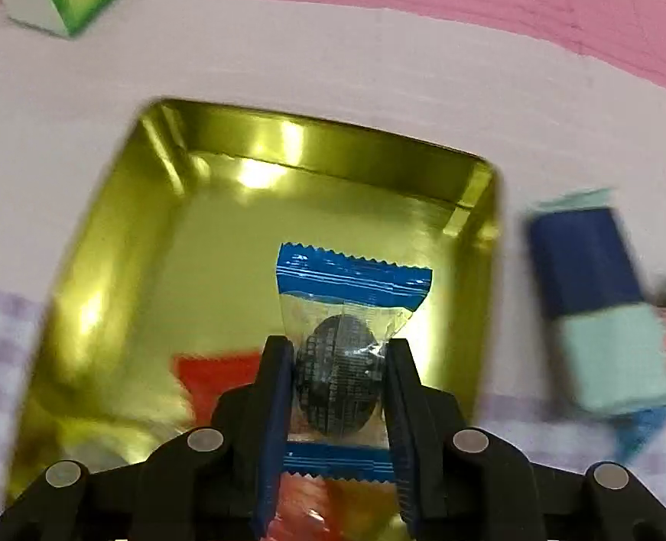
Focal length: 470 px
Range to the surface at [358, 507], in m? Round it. 0.19 m
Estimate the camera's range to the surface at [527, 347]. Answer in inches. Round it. 9 in
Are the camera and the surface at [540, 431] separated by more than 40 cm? no
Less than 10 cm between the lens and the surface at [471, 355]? no
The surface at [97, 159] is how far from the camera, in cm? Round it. 25 cm
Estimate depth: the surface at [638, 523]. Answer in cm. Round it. 5 cm
